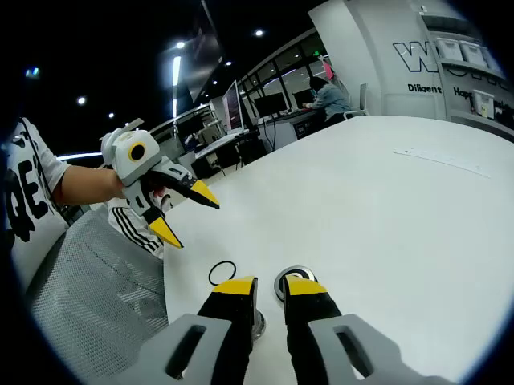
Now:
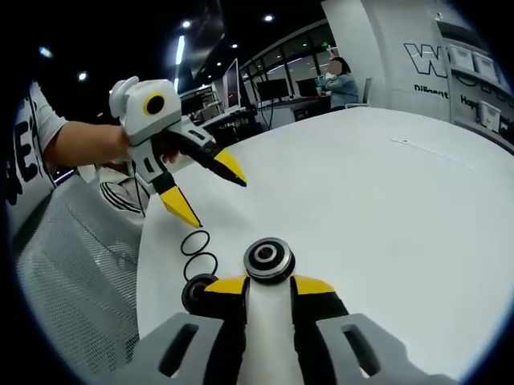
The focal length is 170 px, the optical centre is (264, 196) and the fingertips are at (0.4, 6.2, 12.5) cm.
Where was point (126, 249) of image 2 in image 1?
[150, 280]
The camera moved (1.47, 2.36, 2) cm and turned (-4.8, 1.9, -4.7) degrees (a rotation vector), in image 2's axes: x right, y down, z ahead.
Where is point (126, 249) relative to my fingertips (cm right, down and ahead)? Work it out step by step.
Same point in image 1: (150, 280)
Lens distortion: too large to triangulate
Estimated depth ~ 21.2 cm
Right of the camera ~ -24.1 cm
Down from the camera ~ 9.1 cm
From the fingertips = (right, down, depth) - fingertips = (-24.1, 9.1, 21.2) - (0.4, 6.2, 12.5) = (-24.5, 2.9, 8.7) cm
Between the fingers? no
